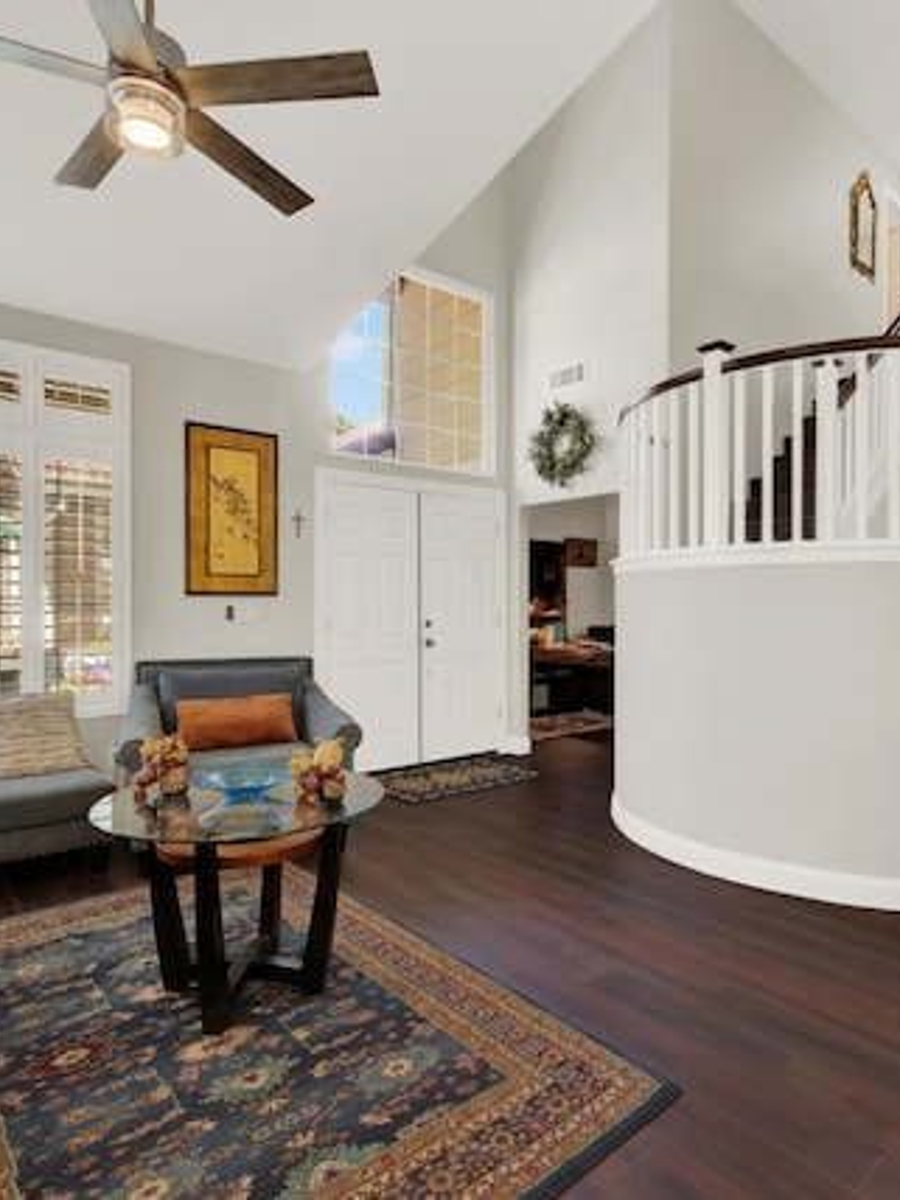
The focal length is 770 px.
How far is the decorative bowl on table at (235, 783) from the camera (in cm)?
268.8
